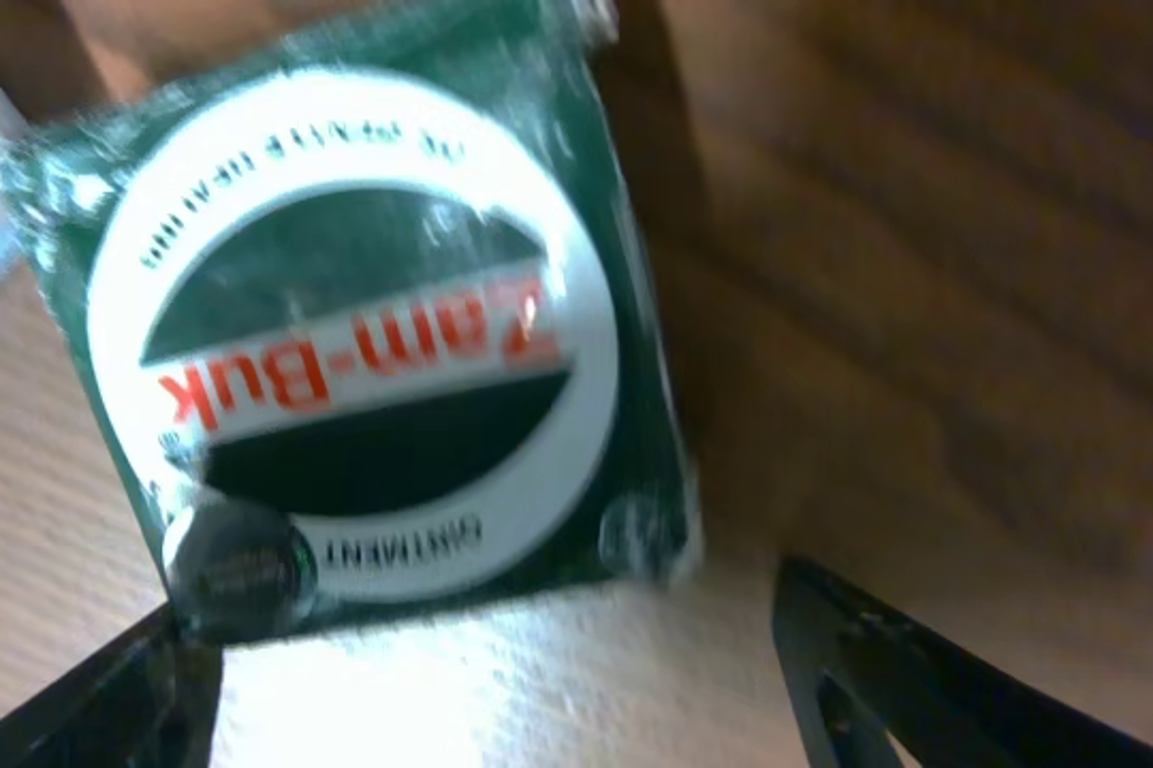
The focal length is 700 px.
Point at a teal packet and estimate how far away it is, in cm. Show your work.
Position in the image: (327, 235)
Endpoints: (78, 369), (646, 272)
Size in the image = sqrt((646 - 78)^2 + (369 - 272)^2) = 576 px
Actual size: about 5.7 cm
Depth = focal length * actual size / size in the image = 700 * 5.7 / 576 = 6.9 cm
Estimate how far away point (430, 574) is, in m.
0.07
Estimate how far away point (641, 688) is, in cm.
10.2
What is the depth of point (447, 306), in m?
0.07
